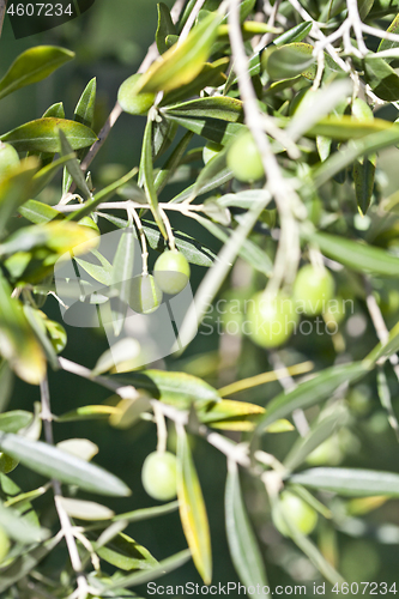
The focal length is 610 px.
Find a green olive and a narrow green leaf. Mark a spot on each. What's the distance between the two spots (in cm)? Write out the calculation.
Green olive: at (271, 319), depth ~ 22.7 cm
Narrow green leaf: at (193, 509), depth ~ 22.9 cm
Difference across the image ~ 7.7 cm
Depth difference = 22.9 - 22.7 = 0.2 cm
Straight-line distance = sqrt(difference across the image**2 + depth difference**2) = sqrt(7.7**2 + 0.2**2) = 7.7 cm
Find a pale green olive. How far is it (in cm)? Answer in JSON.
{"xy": [245, 158], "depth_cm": 20.8}
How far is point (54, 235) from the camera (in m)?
0.204
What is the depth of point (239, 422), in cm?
26.2
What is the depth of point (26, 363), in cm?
19.8
